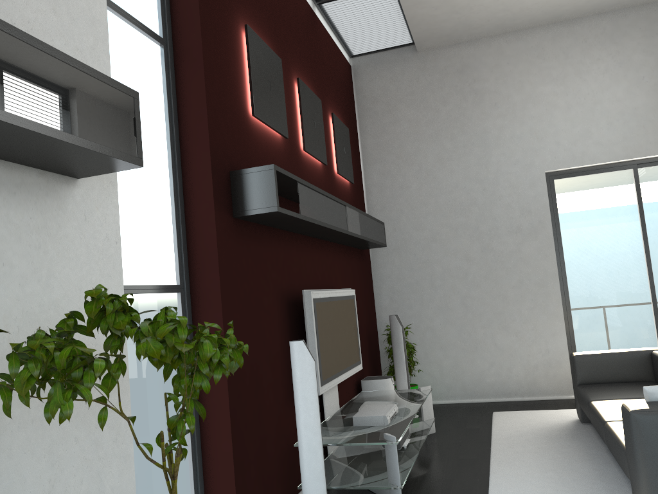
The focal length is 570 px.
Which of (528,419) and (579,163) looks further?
(579,163)

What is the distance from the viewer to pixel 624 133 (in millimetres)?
6667

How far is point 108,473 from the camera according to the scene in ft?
7.43

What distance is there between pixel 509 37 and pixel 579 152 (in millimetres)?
1685

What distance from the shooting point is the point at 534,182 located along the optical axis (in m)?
6.92

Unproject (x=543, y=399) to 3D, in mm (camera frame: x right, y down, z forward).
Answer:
(2532, 1797, 6712)

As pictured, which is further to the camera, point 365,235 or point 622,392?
point 365,235

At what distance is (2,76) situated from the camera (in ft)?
5.25

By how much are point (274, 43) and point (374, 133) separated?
2.97 m

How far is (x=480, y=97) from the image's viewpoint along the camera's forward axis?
7.17 m

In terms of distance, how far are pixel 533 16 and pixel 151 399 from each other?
20.2ft

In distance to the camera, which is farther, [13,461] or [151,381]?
[151,381]

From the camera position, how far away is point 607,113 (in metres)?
6.73

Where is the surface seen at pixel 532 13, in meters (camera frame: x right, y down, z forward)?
(2.38, -2.73, 6.67)

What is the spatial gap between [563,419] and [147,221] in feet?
15.1

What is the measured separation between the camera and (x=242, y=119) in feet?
13.0

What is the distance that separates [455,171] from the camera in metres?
7.20

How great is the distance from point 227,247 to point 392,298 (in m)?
4.15

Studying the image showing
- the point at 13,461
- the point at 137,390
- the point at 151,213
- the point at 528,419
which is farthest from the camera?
the point at 528,419

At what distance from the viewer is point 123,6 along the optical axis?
3.10 metres

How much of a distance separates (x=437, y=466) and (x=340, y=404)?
1157 mm

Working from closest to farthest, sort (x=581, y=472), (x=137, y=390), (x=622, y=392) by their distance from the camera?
1. (x=137, y=390)
2. (x=581, y=472)
3. (x=622, y=392)

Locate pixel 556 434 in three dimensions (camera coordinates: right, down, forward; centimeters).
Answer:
(206, 169, 514)
